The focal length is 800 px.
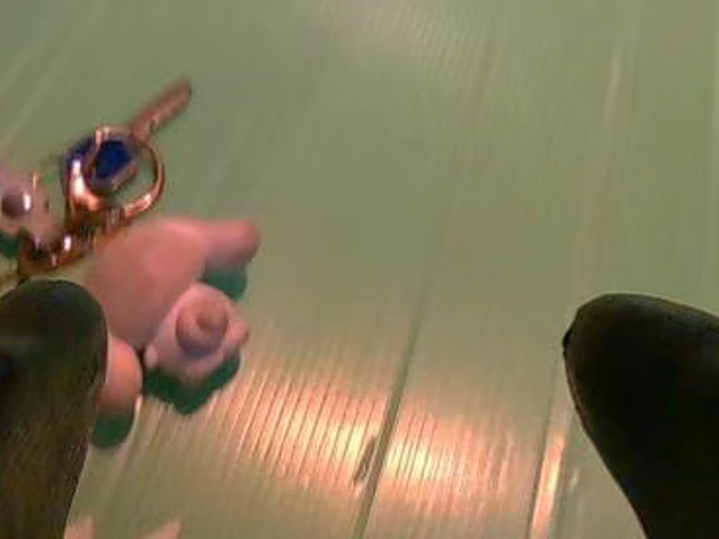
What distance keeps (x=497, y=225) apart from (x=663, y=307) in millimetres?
135

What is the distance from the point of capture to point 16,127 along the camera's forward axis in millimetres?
215

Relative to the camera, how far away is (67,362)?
0.280 feet

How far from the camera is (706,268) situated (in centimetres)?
23.8

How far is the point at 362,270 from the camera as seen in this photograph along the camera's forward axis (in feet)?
0.696

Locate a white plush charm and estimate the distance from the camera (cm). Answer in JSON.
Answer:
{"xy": [172, 309], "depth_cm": 17.2}

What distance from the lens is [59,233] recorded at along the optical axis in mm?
195

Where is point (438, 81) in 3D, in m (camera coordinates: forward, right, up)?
(0.259, 0.025, 0.061)

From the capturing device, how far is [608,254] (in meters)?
0.234

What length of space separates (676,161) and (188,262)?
165 mm

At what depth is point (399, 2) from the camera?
278 millimetres

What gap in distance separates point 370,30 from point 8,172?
12.9 cm

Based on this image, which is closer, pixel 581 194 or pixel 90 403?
pixel 90 403

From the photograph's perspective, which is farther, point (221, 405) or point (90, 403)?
point (221, 405)

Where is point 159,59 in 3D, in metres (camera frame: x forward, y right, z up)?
(0.241, -0.062, 0.065)

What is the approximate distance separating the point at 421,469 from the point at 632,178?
0.121 meters

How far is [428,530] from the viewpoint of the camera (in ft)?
0.588

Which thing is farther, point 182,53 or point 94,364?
point 182,53
